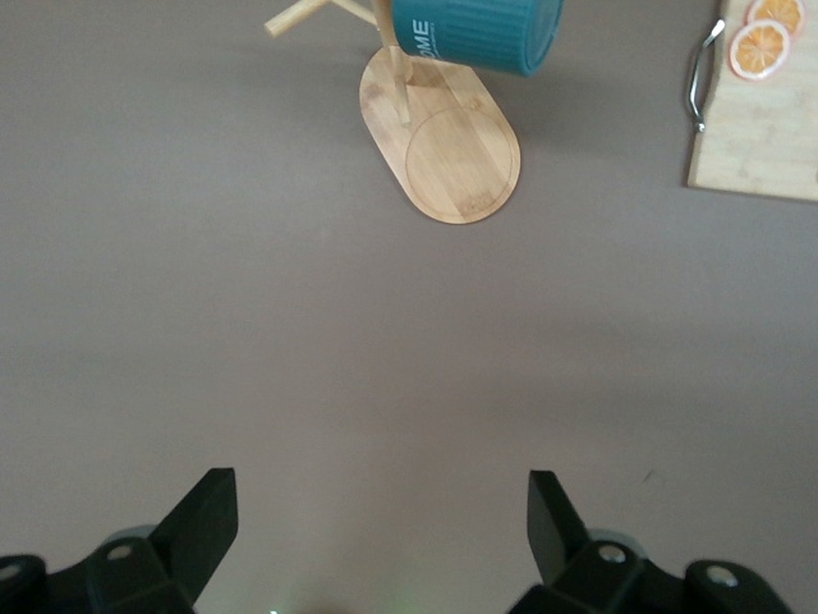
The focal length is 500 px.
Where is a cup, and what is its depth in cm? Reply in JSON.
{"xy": [476, 32], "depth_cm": 32.7}
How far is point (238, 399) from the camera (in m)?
0.618
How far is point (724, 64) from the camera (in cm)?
53.1
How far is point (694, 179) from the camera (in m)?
0.552
